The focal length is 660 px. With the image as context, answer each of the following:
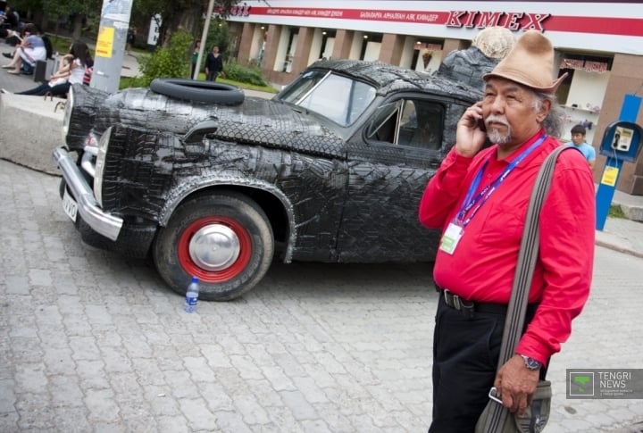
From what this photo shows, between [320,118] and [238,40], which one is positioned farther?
[238,40]

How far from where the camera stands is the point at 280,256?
5.88 meters

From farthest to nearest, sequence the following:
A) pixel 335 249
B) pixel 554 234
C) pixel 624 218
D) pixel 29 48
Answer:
1. pixel 29 48
2. pixel 624 218
3. pixel 335 249
4. pixel 554 234

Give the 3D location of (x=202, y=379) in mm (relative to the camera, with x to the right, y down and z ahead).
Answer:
(-720, 987, 3984)

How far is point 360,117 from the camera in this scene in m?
5.66

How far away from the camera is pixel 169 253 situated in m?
5.07

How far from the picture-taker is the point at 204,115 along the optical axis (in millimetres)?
5160

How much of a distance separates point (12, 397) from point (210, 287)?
1.95 m

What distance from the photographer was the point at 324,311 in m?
5.53

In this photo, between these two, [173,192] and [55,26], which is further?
[55,26]

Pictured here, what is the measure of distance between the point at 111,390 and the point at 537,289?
2416 mm

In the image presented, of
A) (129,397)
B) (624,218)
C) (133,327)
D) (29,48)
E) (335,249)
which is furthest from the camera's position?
(29,48)

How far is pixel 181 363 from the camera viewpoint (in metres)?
4.14

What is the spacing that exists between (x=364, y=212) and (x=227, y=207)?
1181 millimetres

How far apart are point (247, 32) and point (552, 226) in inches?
1678

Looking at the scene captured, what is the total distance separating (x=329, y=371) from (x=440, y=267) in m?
1.99

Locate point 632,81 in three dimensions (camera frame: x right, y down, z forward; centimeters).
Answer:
(851, -369, 1803)

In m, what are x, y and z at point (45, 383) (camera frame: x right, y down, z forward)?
(-1.51, 0.91, 3.61)

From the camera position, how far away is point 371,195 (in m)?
5.54

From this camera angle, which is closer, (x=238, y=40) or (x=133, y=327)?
(x=133, y=327)

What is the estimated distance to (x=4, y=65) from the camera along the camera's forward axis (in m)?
19.7

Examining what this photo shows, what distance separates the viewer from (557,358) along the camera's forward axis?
5617 mm

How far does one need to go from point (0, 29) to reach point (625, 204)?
27511 mm
